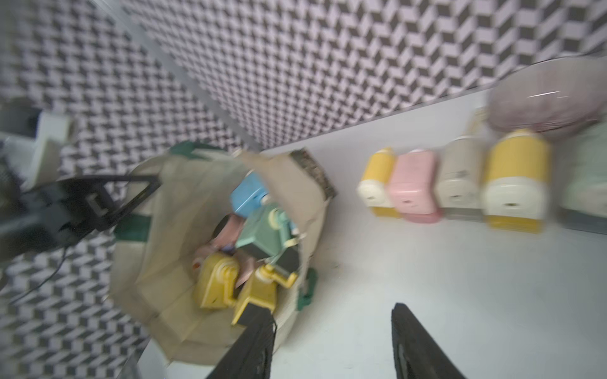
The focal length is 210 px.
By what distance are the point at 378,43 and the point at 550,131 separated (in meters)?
0.307

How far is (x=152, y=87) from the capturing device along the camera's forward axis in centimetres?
64.4

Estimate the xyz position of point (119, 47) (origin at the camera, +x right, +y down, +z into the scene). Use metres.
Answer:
(-0.518, -0.371, 0.578)

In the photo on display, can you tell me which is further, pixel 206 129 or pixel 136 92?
pixel 206 129

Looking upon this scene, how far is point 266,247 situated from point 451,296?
0.791ft

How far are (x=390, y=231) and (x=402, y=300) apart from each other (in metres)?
0.090

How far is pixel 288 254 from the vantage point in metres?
0.311

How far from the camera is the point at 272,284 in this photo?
0.336m

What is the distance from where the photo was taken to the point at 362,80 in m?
0.486

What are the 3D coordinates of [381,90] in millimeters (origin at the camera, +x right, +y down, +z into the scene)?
(164, -217, 480)

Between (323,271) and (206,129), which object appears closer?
(323,271)

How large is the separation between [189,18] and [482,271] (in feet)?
2.393

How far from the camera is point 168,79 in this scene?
2.208 ft

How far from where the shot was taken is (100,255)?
57.3 cm

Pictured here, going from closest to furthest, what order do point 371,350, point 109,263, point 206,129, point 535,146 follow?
point 535,146 < point 371,350 < point 109,263 < point 206,129

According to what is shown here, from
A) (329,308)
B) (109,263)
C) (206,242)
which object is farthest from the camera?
(109,263)

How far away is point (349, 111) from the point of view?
54.7 cm

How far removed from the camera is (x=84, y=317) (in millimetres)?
550

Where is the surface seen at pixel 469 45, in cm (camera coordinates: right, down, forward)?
(27.7, -23.9, 36.7)

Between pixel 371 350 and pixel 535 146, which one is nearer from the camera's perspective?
pixel 535 146

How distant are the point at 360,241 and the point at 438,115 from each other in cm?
26.5

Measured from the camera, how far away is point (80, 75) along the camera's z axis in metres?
0.533

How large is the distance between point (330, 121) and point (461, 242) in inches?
17.23
